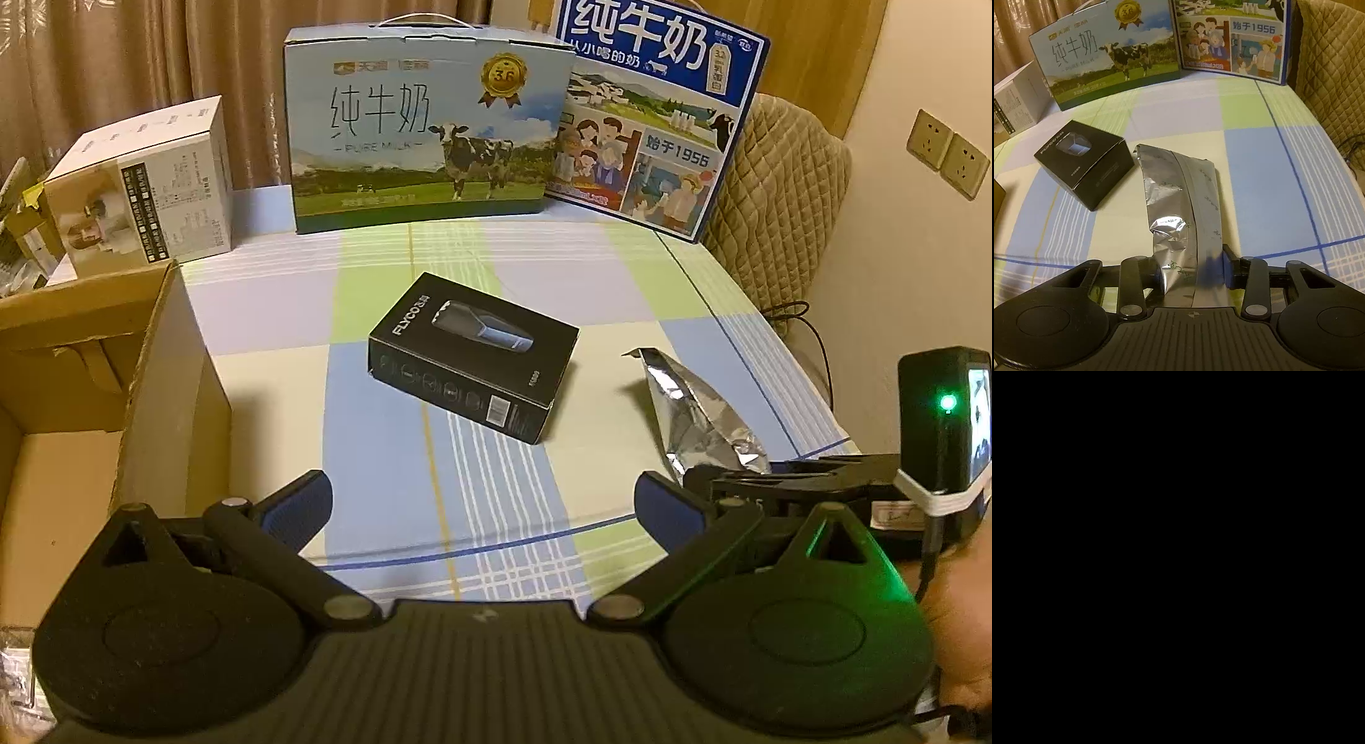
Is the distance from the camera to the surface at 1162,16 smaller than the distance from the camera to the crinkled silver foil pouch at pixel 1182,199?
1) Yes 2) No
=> 2
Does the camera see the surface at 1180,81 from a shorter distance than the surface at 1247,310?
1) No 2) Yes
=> 1
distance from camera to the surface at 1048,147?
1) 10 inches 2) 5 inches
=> 1
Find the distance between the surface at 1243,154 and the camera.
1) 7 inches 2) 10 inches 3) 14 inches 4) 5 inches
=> 2
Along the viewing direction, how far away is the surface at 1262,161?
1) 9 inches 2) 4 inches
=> 1
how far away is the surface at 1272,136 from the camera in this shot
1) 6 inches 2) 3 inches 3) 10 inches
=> 3
